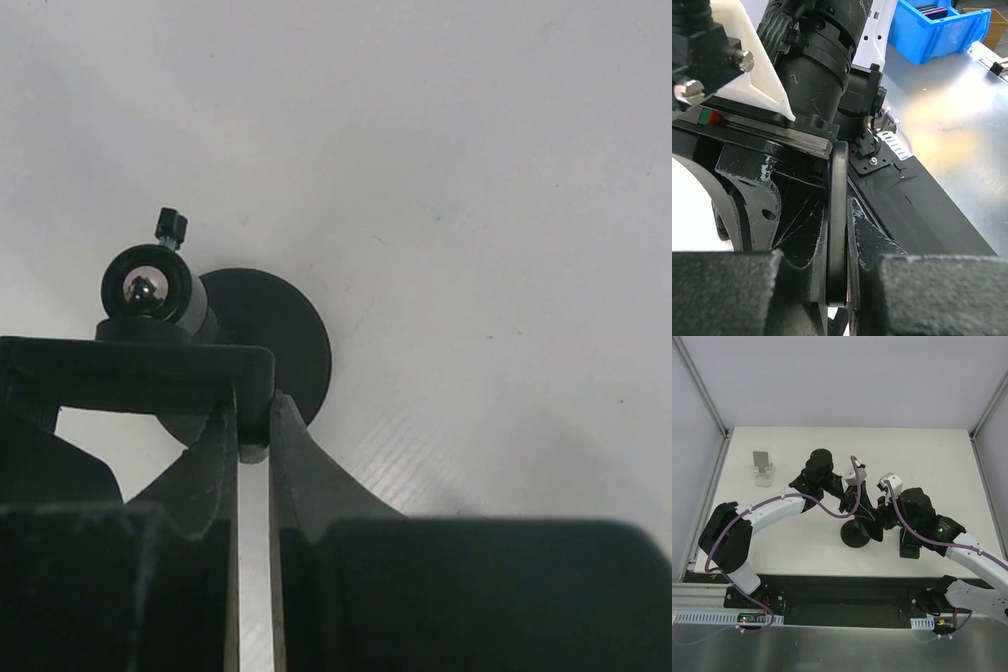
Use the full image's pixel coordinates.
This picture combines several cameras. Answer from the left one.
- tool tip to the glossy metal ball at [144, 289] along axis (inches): 1.4
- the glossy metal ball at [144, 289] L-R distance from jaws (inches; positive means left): +1.3
